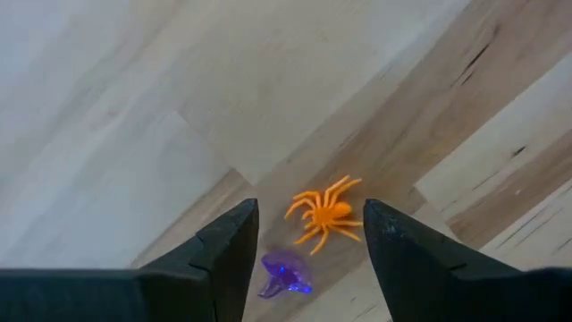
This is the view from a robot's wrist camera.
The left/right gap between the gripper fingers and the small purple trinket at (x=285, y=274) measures 1.1 cm left.
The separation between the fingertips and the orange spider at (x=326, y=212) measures 0.7 cm.
